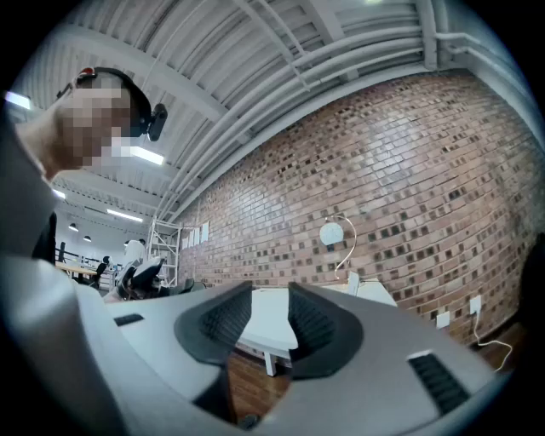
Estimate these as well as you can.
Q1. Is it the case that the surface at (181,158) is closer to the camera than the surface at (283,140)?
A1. no

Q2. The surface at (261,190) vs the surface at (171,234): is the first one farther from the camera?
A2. no

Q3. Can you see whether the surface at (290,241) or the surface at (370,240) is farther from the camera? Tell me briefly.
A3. Farther: the surface at (290,241)

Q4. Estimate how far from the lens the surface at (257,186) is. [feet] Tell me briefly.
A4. Around 4.4 feet.

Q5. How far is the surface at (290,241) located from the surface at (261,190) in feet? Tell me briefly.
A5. They're about 2.1 feet apart.

